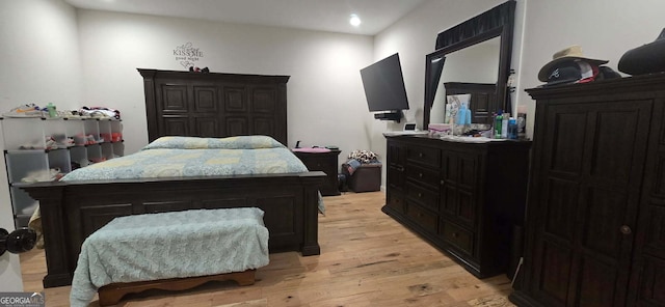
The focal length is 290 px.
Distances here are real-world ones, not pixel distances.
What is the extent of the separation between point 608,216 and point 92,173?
124 inches

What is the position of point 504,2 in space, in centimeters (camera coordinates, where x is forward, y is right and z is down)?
(238, 143, -125)

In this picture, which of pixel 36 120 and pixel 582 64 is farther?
pixel 36 120

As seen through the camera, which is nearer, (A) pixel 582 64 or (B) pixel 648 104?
(B) pixel 648 104

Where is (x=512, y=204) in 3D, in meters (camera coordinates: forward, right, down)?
(2.16, 1.36, 0.39)

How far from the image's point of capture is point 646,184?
120 cm

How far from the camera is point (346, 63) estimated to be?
476 centimetres

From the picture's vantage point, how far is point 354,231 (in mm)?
2924

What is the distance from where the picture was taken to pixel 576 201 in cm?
147

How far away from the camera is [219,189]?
2.24m

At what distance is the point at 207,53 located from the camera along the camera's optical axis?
13.7 feet

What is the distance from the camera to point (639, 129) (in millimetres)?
1214

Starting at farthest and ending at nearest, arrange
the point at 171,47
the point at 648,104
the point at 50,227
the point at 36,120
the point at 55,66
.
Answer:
1. the point at 171,47
2. the point at 55,66
3. the point at 36,120
4. the point at 50,227
5. the point at 648,104

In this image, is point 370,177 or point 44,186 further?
point 370,177

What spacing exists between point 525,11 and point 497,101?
693 mm

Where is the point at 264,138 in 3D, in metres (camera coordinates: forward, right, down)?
(3.83, -0.91, -0.20)

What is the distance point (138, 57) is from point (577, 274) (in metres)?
5.07

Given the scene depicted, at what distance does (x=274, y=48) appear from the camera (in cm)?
443

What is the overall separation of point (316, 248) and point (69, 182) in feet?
6.07

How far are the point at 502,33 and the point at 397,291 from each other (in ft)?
7.23

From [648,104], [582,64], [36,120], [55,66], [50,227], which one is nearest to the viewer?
[648,104]

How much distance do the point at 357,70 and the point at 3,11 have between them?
4.08 m

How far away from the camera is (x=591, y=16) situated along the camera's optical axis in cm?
178
